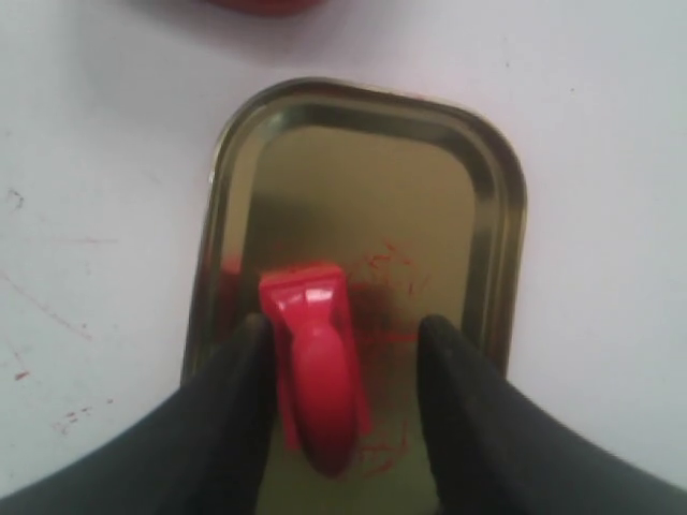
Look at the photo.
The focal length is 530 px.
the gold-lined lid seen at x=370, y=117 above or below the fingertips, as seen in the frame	above
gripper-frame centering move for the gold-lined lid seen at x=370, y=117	1 centimetre to the right, then 5 centimetres up
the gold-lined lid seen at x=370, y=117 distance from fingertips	7 centimetres
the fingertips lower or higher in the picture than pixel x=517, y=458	higher
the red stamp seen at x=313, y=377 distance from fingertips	2 centimetres
